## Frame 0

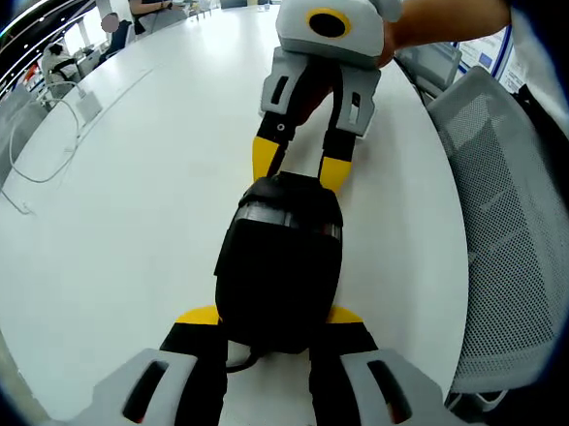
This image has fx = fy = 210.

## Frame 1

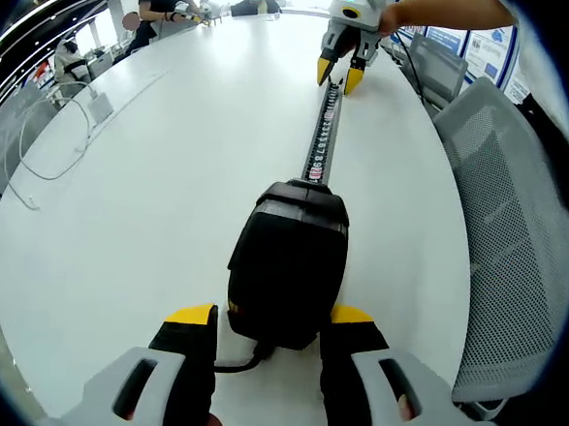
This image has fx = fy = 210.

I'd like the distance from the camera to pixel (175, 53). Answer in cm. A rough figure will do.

45

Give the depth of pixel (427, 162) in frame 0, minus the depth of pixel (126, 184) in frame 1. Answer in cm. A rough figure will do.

3

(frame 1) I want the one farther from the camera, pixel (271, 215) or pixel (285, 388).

pixel (285, 388)

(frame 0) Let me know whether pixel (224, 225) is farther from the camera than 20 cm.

No

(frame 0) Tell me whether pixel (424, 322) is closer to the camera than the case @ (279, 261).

No

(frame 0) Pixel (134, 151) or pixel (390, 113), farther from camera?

pixel (390, 113)

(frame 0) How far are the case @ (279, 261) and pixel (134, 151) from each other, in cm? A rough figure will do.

24

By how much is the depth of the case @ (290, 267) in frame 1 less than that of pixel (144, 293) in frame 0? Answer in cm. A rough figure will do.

6

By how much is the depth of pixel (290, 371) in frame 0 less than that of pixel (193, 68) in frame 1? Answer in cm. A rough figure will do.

24

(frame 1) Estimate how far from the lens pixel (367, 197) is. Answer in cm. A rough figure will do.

19

